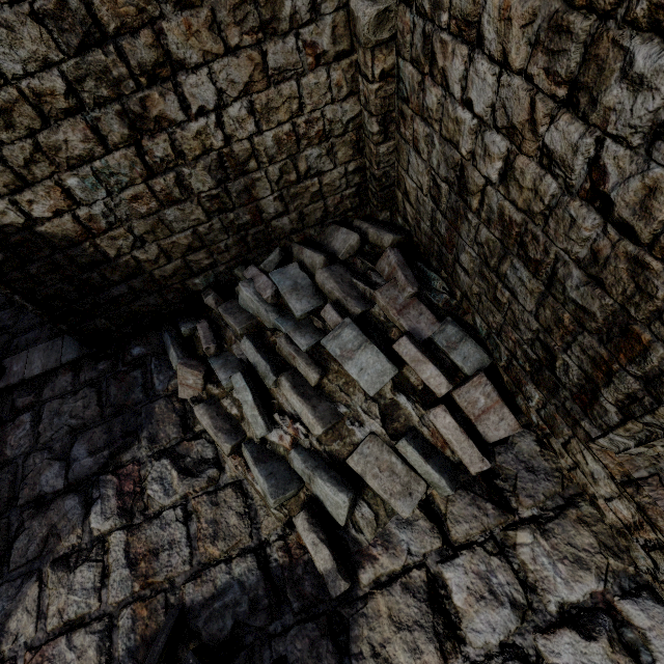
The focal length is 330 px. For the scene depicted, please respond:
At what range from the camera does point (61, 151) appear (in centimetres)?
366

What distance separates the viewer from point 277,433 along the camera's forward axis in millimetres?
4250

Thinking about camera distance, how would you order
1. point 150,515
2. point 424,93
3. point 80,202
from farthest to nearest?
point 150,515 → point 80,202 → point 424,93

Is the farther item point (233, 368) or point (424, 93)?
point (233, 368)

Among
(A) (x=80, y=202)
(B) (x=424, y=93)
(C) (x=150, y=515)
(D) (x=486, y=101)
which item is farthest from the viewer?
(C) (x=150, y=515)

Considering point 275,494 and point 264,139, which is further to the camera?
point 264,139

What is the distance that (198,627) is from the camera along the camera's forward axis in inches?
147

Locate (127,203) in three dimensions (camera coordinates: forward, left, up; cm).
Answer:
(431, 266, 166)

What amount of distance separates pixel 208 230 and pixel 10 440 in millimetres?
4770

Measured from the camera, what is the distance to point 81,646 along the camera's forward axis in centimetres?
385

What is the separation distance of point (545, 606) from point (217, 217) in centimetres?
600

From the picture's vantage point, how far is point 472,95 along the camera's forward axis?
2812 mm

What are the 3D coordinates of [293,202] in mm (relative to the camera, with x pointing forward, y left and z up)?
(5109, 599, 1988)

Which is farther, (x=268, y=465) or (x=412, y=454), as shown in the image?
(x=268, y=465)

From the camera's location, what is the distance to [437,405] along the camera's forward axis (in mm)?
3980

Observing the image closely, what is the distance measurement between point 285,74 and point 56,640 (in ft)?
23.4

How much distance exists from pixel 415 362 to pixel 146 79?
420 cm

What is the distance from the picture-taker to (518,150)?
257 centimetres

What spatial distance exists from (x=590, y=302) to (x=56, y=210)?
571cm

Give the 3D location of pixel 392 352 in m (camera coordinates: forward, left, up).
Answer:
(4.24, -0.78, -0.26)

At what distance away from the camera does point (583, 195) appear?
2.20 meters

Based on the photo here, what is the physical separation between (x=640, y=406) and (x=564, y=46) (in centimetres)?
246

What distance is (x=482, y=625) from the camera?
3.28 metres
